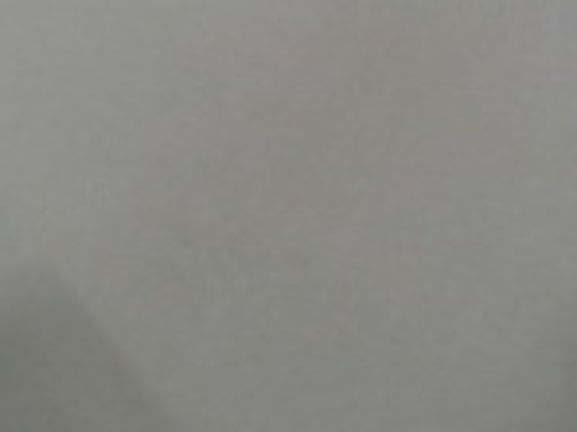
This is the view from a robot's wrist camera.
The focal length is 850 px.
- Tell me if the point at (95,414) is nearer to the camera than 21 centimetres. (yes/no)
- yes
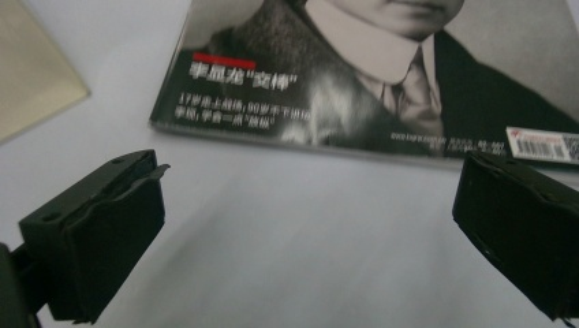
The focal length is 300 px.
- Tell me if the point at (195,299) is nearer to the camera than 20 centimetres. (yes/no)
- yes
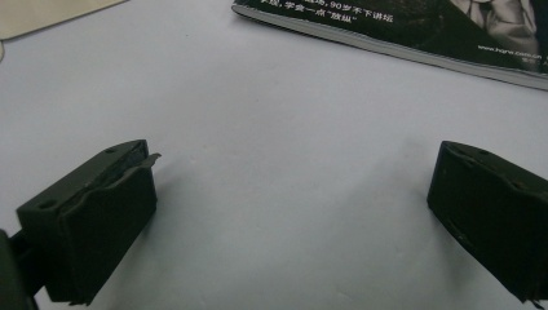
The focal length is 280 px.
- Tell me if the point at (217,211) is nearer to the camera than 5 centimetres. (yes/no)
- no
